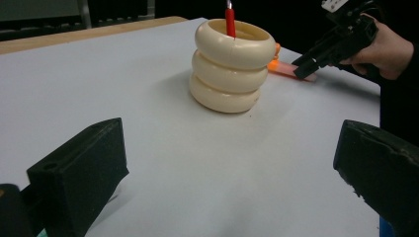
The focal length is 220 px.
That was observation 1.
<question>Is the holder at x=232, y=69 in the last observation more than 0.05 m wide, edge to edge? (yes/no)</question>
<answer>yes</answer>
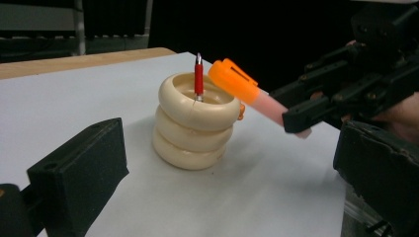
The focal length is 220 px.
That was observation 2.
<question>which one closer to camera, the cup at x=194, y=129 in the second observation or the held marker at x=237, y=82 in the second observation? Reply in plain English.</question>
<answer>Between the cup at x=194, y=129 in the second observation and the held marker at x=237, y=82 in the second observation, the one more in the foreground is the held marker.</answer>
